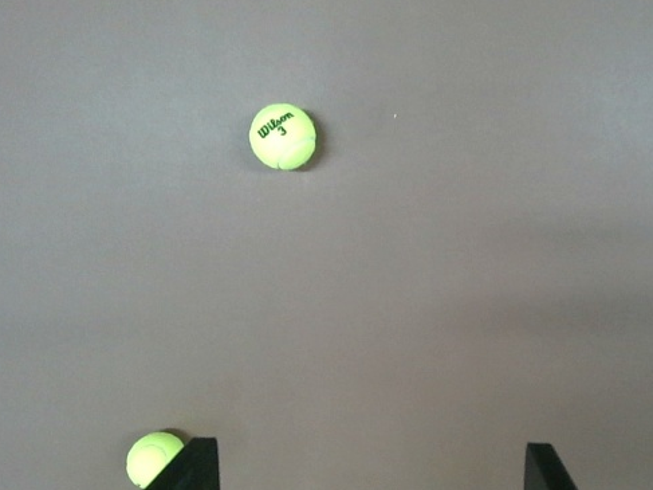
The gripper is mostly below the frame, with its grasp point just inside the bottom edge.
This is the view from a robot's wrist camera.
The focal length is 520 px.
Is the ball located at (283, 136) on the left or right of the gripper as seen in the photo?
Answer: left
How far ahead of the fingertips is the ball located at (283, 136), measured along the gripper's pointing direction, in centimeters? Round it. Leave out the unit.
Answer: 38
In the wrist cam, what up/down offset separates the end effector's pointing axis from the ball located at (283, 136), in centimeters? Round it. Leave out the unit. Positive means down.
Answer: -17
